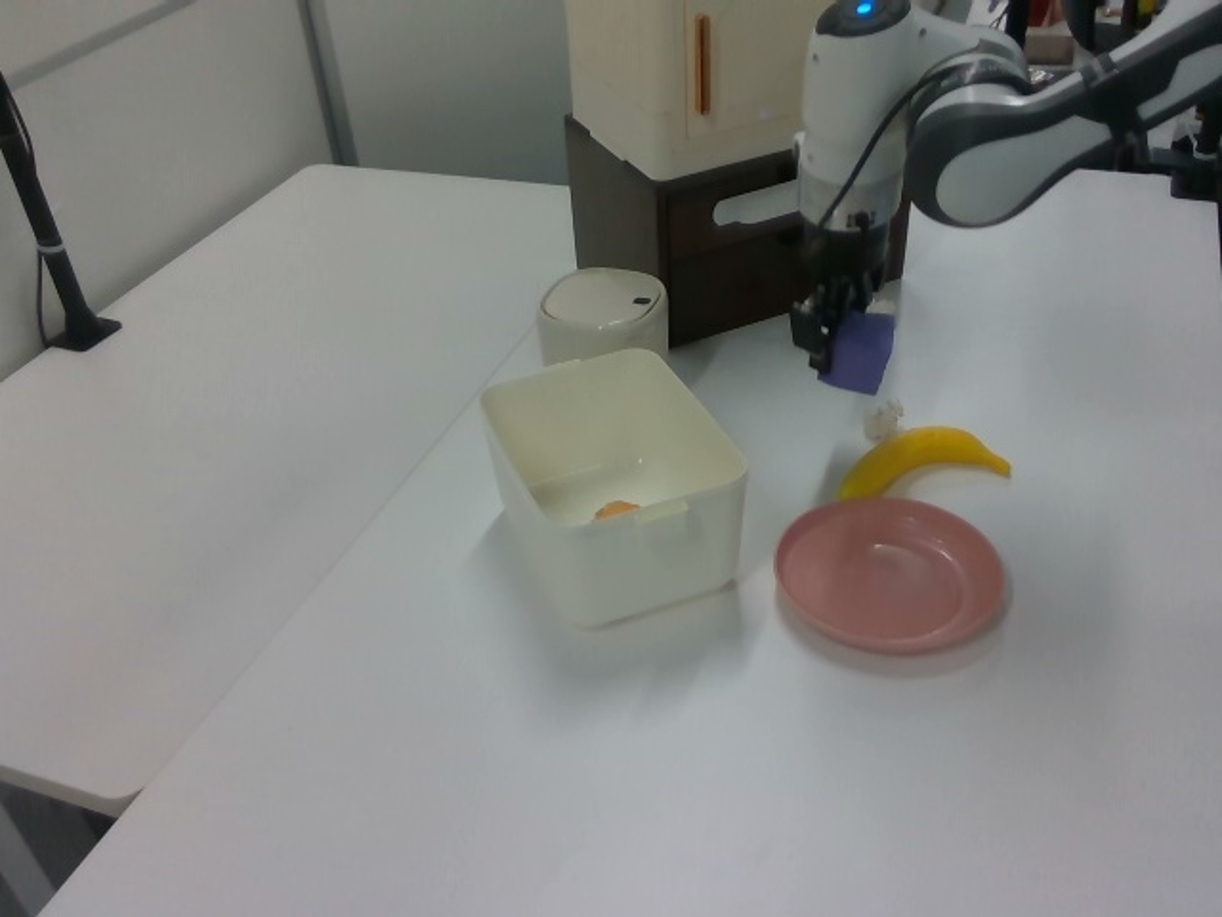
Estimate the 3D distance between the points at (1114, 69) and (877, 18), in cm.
17.6
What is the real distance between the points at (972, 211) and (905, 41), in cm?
14.1
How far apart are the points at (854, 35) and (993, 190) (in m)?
0.158
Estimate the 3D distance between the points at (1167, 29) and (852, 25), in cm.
21.7
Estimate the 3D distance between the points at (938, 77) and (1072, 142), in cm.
12.1
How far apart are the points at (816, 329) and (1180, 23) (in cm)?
38.0
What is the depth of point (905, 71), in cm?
89.6
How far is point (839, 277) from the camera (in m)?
1.049
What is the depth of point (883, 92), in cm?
89.8
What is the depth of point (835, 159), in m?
0.949
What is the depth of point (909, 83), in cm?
90.7
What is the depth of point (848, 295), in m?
1.064
